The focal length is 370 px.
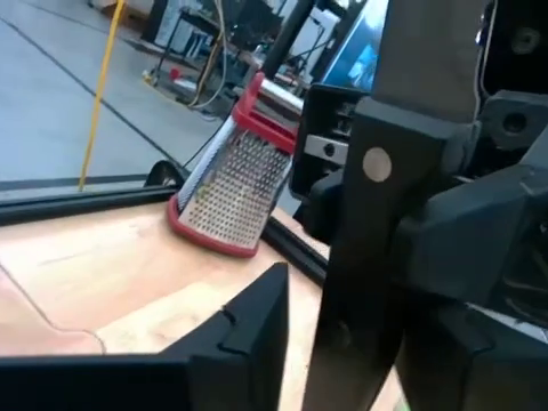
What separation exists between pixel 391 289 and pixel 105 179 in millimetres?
2485

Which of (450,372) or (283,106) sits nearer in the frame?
(450,372)

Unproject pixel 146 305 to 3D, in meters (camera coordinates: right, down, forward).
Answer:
(-0.137, 0.108, 0.407)

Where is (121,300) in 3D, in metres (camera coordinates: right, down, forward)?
(-0.159, 0.100, 0.394)

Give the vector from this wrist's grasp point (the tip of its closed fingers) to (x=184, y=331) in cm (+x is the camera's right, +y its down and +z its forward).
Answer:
(-11.3, 11.6, 29.4)

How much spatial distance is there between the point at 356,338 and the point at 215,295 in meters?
0.418

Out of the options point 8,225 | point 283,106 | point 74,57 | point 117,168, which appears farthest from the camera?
point 74,57

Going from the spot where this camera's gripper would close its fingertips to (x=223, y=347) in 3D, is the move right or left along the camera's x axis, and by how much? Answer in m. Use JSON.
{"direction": "left", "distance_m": 0.025}

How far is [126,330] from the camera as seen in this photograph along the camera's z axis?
366mm

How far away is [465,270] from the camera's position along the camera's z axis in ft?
0.212

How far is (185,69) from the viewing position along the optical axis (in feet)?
16.224

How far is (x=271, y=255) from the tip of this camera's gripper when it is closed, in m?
0.541

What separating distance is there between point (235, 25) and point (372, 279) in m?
5.137

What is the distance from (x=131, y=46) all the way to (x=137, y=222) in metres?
5.652

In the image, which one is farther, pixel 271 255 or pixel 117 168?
pixel 117 168

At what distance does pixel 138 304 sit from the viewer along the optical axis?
0.403 m

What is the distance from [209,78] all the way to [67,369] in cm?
514.2

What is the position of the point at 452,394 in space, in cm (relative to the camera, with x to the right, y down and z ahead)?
(3.1, 3.3, 6.1)

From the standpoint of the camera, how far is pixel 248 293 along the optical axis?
83 millimetres

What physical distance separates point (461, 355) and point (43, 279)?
402 millimetres

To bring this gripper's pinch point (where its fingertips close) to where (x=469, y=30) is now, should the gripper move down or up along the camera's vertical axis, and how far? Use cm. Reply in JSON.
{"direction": "up", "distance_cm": 5.5}

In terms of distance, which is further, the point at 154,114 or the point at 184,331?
the point at 154,114

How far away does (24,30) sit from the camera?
11.728ft

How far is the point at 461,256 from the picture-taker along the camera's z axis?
0.210ft

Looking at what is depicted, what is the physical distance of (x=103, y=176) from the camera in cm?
233.1

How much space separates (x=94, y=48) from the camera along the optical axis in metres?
4.263

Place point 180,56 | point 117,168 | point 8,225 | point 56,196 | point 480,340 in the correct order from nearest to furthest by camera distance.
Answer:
point 480,340
point 8,225
point 56,196
point 117,168
point 180,56
